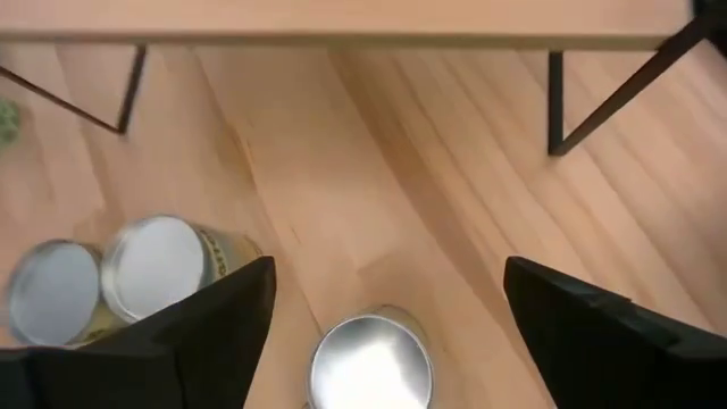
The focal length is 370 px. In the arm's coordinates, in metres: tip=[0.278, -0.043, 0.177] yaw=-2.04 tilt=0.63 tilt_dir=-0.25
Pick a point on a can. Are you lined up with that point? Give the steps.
Can: pixel (61, 316)
Where the gripper would land, going straight down: (412, 288)
Offset right in the picture ≈ -0.203 m
Offset up in the picture ≈ -0.019 m
Picture right, in the arm's axes = (cos(yaw), sin(yaw)) = (cos(-2.04), sin(-2.04)) = (-0.452, -0.892)
Picture up, in the arm's axes = (-sin(yaw), cos(yaw)) = (0.892, -0.452)
Move = offset right × picture right + offset up × picture up = -0.203 × (-0.452, -0.892) + (-0.019) × (0.892, -0.452) = (0.075, 0.190) m
Target = tip + move = (0.278, -0.043) + (0.075, 0.190) = (0.353, 0.147) m
Distance to move = √(0.075² + 0.190²) = 0.204 m
Lined up (within 0.02 m)? 0.204 ≥ 0.02, so no
